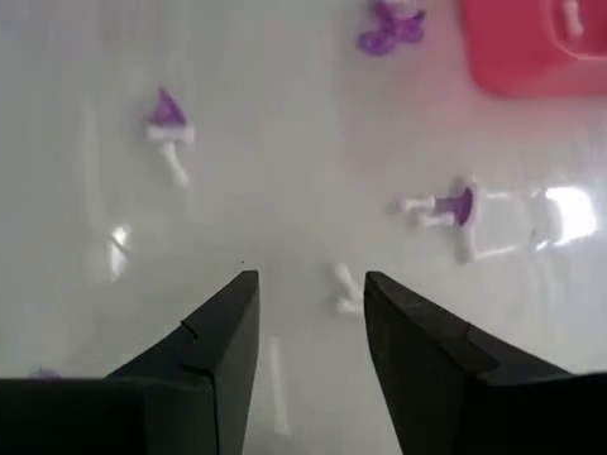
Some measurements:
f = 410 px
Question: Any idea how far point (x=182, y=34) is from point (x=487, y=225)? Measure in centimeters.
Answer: As the crow flies, point (x=182, y=34) to point (x=487, y=225) is 21.8 cm.

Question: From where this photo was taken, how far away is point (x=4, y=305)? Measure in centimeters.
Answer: From where the picture was taken, point (x=4, y=305) is about 18.9 cm away.

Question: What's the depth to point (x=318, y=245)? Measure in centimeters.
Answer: The camera sees point (x=318, y=245) at a depth of 23.6 cm.

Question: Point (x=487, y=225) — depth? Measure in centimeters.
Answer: The estimated depth of point (x=487, y=225) from the camera is 26.9 cm.

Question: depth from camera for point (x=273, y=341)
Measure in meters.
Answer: The estimated depth of point (x=273, y=341) from the camera is 0.223 m.

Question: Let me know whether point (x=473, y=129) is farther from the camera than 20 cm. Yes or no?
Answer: Yes

